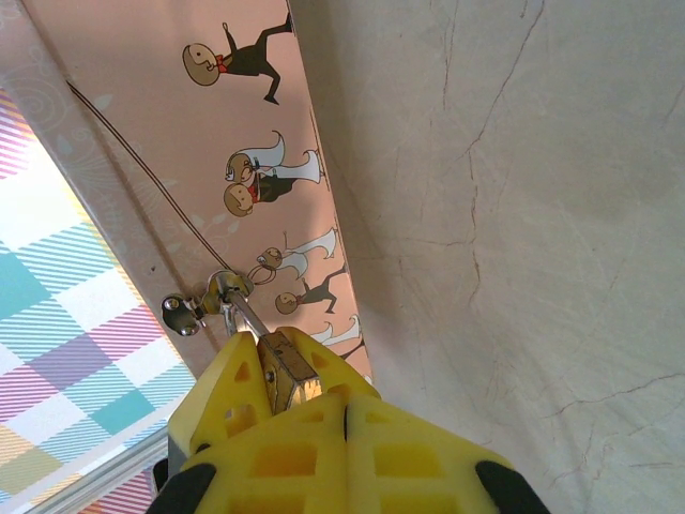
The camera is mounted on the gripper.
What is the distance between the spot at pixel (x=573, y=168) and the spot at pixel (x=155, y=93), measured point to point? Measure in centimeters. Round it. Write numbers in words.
Twelve centimetres.

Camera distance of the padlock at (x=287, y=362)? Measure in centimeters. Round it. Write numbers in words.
Twelve centimetres.

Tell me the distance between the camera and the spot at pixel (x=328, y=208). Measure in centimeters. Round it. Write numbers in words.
Eighteen centimetres.

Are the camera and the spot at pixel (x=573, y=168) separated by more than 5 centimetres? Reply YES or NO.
YES.

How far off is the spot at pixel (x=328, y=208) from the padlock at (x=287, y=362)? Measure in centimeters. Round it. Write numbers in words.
Eight centimetres.

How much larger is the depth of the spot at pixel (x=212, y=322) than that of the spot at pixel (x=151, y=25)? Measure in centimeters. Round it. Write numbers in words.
Six centimetres.

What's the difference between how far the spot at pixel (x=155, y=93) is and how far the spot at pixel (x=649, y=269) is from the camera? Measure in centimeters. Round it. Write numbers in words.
Three centimetres.

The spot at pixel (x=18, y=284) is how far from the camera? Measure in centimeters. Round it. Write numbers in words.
Fifty-five centimetres.

